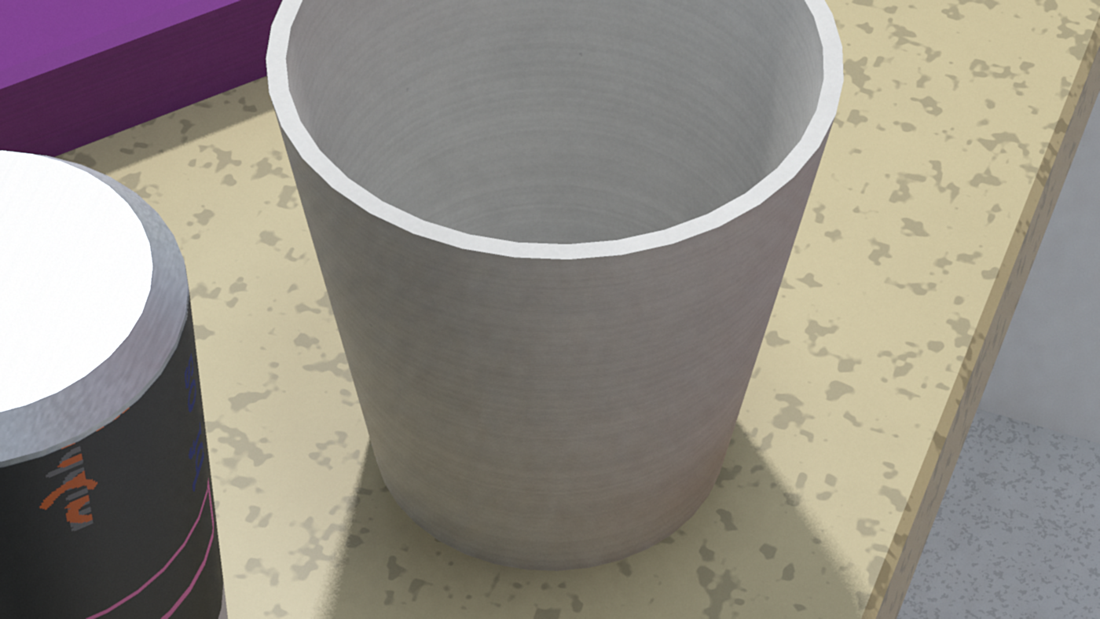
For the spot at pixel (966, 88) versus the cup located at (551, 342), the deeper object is the spot at pixel (966, 88).
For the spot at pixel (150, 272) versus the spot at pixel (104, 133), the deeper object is the spot at pixel (104, 133).
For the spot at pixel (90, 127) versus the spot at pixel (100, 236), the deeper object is the spot at pixel (90, 127).
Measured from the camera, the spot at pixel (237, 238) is 21.4 in away.
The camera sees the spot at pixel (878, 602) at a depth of 19.2 in.
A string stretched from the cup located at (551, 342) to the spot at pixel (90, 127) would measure 6.2 in.
